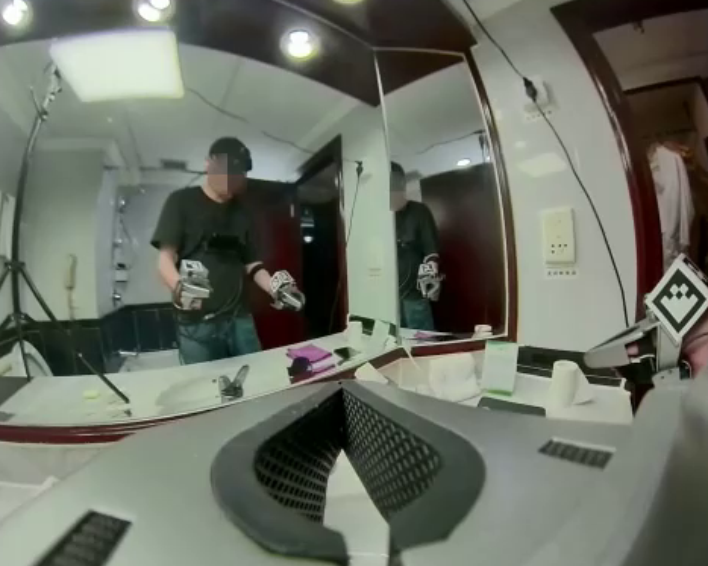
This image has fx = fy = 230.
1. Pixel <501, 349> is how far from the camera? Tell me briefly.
The range from the camera to pixel <501, 349> is 58.4 centimetres.
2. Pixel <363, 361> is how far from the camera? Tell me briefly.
The range from the camera to pixel <363, 361> is 56.3 centimetres.
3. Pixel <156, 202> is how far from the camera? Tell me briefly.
The range from the camera to pixel <156, 202> is 163.7 centimetres.
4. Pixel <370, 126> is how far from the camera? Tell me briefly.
The range from the camera to pixel <370, 126> is 102.6 centimetres.
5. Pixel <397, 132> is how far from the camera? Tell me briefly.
The range from the camera to pixel <397, 132> is 94.1 centimetres.
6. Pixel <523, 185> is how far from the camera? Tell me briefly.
The range from the camera to pixel <523, 185> is 57.5 centimetres.
